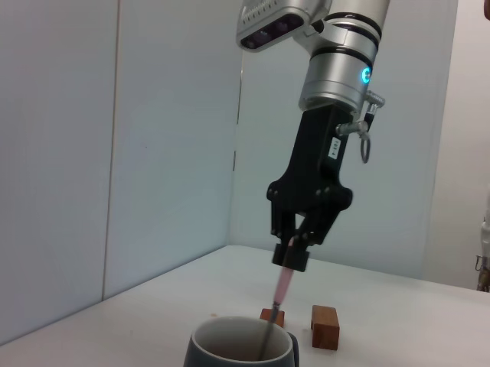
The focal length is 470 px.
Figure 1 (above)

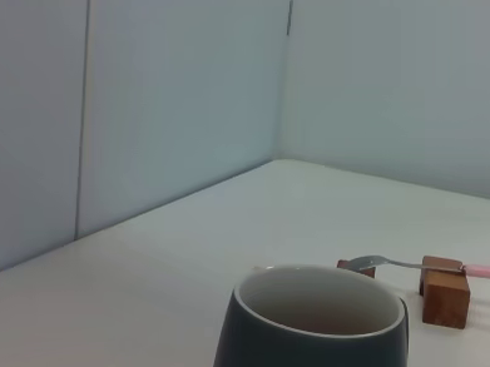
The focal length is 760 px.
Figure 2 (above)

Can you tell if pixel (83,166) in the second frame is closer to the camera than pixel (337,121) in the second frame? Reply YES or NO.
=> YES
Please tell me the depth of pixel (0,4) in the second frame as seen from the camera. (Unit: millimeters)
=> ~516 mm
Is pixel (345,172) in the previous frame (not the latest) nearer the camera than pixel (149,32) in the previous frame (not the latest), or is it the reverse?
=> pixel (149,32) in the previous frame (not the latest)
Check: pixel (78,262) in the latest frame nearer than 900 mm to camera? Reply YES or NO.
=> YES
